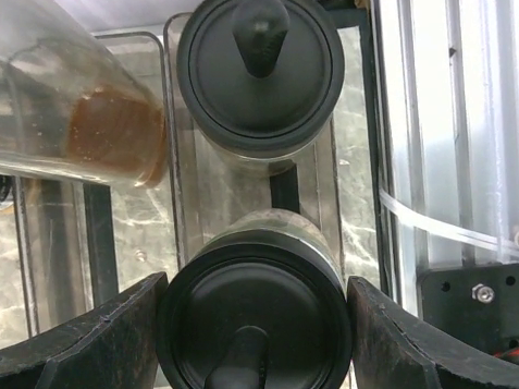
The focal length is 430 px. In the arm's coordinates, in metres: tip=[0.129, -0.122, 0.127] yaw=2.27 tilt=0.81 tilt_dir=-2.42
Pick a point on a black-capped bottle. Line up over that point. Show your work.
Black-capped bottle: pixel (252, 340)
Spot straight below the gripper: (256, 287)
Offset right in the picture ≈ 0.001 m
Offset up in the picture ≈ -0.008 m
Picture right, in the arm's axes = (cos(yaw), sin(yaw)) = (cos(2.27), sin(2.27)) = (-0.644, 0.765)
Picture up, in the arm's axes = (-sin(yaw), cos(yaw)) = (-0.765, -0.644)
Move = offset right × picture right + offset up × picture up = 0.001 × (-0.644, 0.765) + (-0.008) × (-0.765, -0.644) = (0.005, 0.006) m
Target = tip + move = (0.129, -0.122) + (0.005, 0.006) = (0.134, -0.116) m
Length of the move = √(0.005² + 0.006²) = 0.008 m
Lined up before the move (within 0.02 m)? 0.008 < 0.02, so yes
